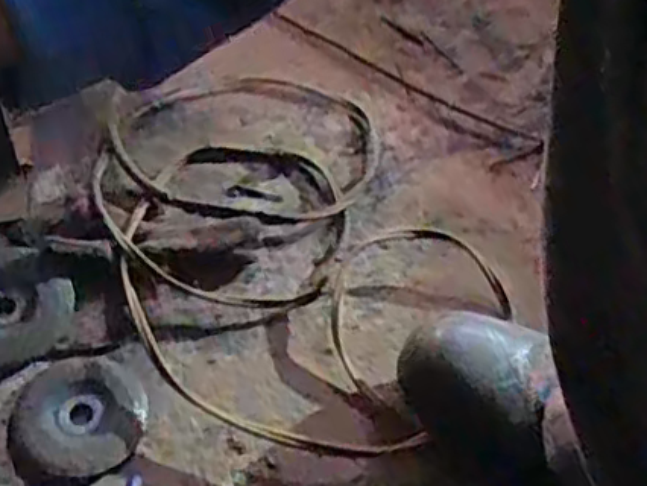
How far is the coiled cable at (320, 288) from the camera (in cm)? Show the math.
Edges: (118, 272), (496, 272)
Physical span ~ 28.7 cm
Span in pixels = 496 - 118 = 378 px
Focal length ~ 870 px
Distance = focal length * physical span / span in pixels = 870 * 28.7 / 378 = 66.1 cm
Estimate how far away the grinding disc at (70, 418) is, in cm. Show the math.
Edges: (9, 419), (147, 418)
Physical span ~ 9.1 cm
Span in pixels = sqrt((147 - 9)**2 + (419 - 418)**2) = 138 px
Distance = focal length * physical span / span in pixels = 870 * 9.1 / 138 = 57.4 cm
